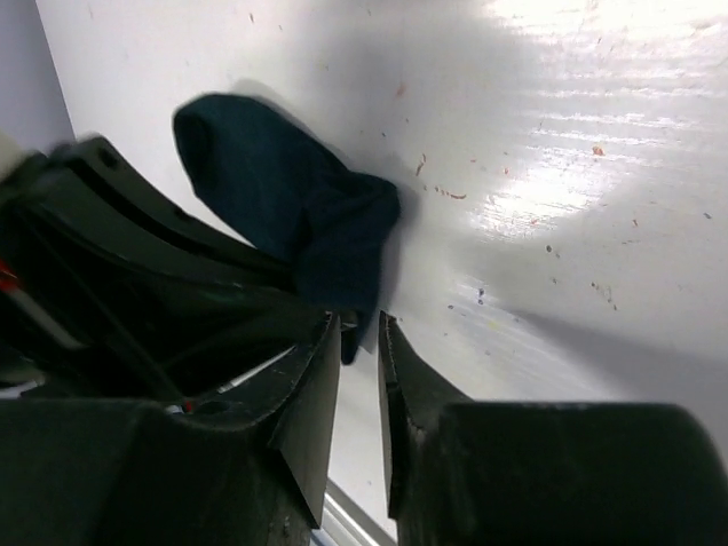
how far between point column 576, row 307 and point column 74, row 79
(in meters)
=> ~0.591 m
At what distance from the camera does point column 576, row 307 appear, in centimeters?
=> I'd say 13.4 cm.
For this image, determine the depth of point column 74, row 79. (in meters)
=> The depth is 0.512 m.
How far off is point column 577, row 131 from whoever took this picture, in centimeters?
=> 11.9 cm from the camera.
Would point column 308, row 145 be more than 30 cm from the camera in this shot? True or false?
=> False.
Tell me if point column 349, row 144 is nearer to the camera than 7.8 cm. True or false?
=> False.
